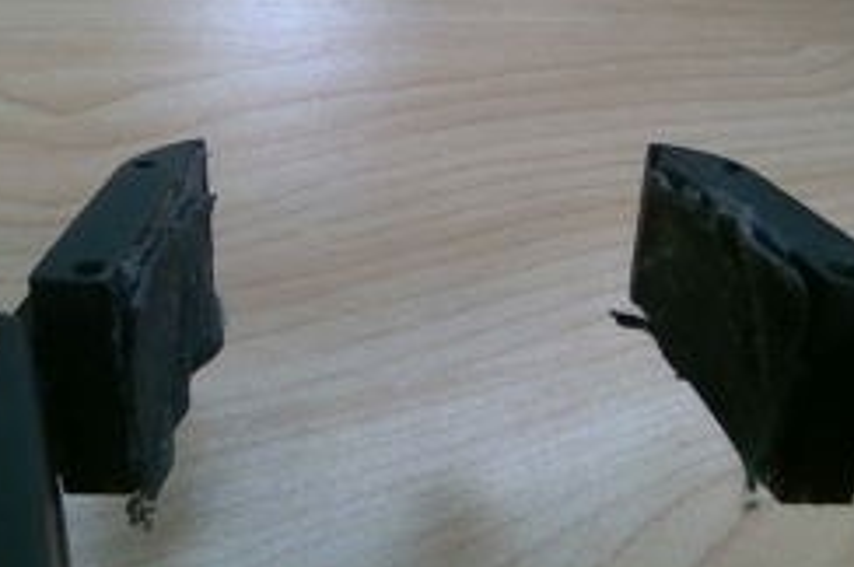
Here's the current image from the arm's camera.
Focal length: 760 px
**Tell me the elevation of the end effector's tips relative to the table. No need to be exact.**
4 cm

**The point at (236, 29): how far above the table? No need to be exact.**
0 cm

